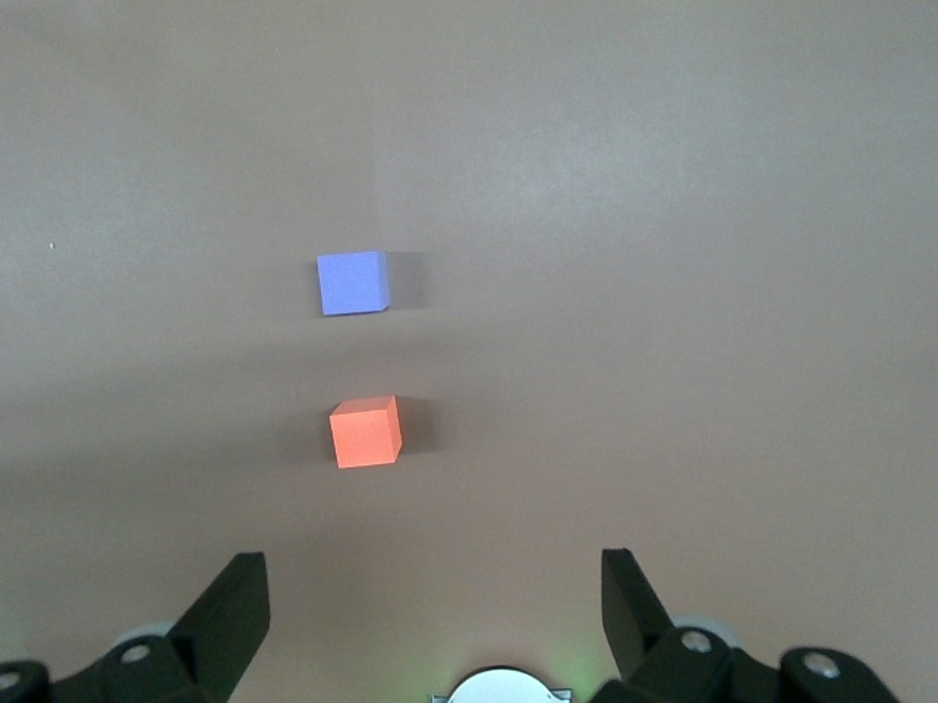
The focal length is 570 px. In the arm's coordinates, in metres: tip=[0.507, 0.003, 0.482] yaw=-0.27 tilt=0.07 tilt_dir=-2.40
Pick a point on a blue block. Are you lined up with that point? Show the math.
Blue block: pixel (353, 279)
Going straight down, the gripper lands at: (475, 330)
Error right in the picture ≈ -0.121 m
Error up in the picture ≈ 0.062 m
Picture right, in the arm's axes = (cos(yaw), sin(yaw)) = (cos(-0.27), sin(-0.27)) = (0.964, -0.267)
Picture up, in the arm's axes = (-sin(yaw), cos(yaw)) = (0.267, 0.964)
Move = error right × picture right + error up × picture up = -0.121 × (0.964, -0.267) + 0.062 × (0.267, 0.964) = (-0.100, 0.092) m
Target = tip + move = (0.507, 0.003) + (-0.100, 0.092) = (0.407, 0.095) m
Distance to move = √((-0.100)² + 0.092²) = 0.136 m
Lined up (within 0.02 m)? 0.136 ≥ 0.02, so no
